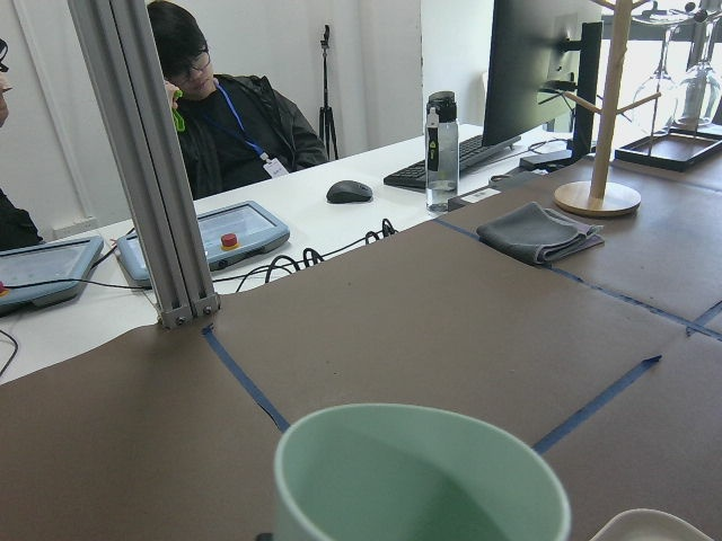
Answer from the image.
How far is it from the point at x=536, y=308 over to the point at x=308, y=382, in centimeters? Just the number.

27.0

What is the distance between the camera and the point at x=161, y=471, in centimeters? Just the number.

42.4

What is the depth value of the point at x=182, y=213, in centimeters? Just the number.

56.0

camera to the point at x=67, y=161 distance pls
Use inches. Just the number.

88.1

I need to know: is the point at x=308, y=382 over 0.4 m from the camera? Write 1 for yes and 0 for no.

1

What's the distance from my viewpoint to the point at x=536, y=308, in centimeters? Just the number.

59.0

